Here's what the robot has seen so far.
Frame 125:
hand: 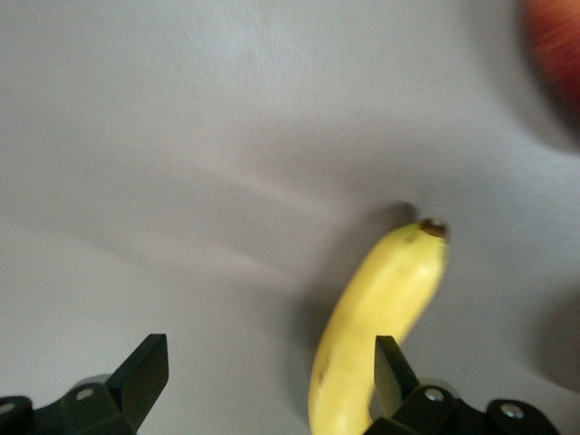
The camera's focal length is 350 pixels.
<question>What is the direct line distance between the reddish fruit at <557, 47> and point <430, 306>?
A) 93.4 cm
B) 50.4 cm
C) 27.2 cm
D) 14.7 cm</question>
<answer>D) 14.7 cm</answer>
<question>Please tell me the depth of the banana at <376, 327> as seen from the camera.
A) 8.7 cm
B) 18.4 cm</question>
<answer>B) 18.4 cm</answer>
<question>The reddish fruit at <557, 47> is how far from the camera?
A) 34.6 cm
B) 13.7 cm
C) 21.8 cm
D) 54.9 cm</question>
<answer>B) 13.7 cm</answer>
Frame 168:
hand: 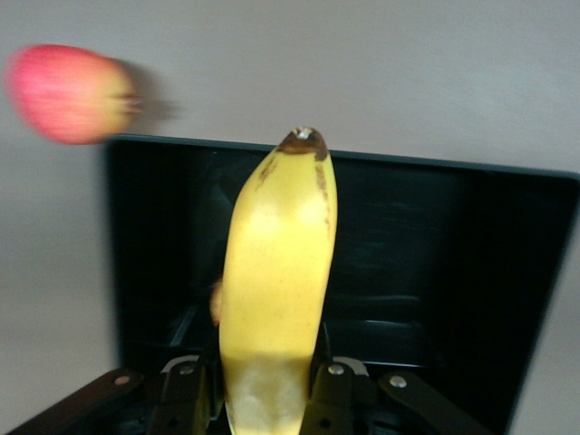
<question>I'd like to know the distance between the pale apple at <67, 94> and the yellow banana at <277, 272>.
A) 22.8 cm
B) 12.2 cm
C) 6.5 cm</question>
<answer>A) 22.8 cm</answer>
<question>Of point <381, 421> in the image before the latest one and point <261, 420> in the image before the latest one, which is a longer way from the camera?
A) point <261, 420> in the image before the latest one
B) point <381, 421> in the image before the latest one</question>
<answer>A) point <261, 420> in the image before the latest one</answer>
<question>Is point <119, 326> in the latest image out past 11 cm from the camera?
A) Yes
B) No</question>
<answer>A) Yes</answer>
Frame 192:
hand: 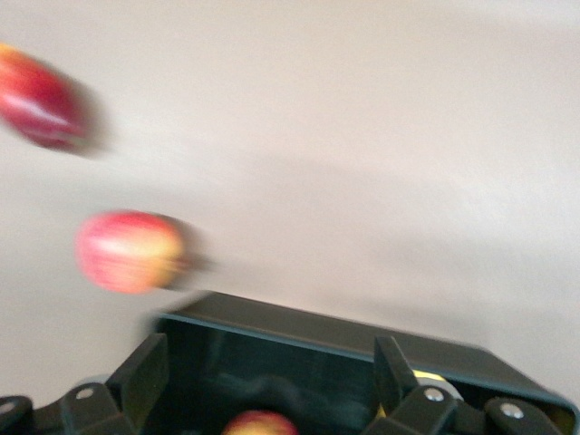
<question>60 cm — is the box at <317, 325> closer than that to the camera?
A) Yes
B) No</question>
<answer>A) Yes</answer>
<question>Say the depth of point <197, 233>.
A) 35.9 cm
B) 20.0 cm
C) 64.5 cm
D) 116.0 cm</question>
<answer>A) 35.9 cm</answer>
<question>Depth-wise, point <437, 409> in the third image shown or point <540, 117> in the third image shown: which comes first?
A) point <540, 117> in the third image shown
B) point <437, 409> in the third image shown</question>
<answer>B) point <437, 409> in the third image shown</answer>
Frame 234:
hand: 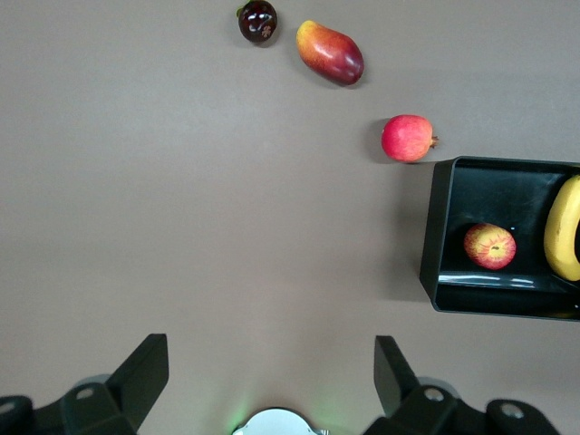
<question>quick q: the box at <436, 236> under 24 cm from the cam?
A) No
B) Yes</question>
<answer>A) No</answer>
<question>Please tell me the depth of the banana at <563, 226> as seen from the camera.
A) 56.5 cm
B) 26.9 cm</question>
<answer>A) 56.5 cm</answer>
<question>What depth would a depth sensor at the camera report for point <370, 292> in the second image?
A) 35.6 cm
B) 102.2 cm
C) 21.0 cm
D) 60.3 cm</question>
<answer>A) 35.6 cm</answer>
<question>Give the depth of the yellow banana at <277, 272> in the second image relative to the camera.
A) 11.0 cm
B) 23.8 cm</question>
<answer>A) 11.0 cm</answer>
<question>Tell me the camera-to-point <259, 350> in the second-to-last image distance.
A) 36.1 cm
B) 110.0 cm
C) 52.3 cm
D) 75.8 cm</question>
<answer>A) 36.1 cm</answer>
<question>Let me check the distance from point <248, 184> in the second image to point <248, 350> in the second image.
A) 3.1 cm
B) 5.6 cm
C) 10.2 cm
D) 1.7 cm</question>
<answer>B) 5.6 cm</answer>
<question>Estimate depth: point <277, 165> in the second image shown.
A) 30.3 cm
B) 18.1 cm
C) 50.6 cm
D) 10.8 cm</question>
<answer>D) 10.8 cm</answer>
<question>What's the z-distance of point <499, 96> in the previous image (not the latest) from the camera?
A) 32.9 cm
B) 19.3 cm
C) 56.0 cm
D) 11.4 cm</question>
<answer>A) 32.9 cm</answer>
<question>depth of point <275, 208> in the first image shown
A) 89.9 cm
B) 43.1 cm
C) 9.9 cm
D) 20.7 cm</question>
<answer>D) 20.7 cm</answer>
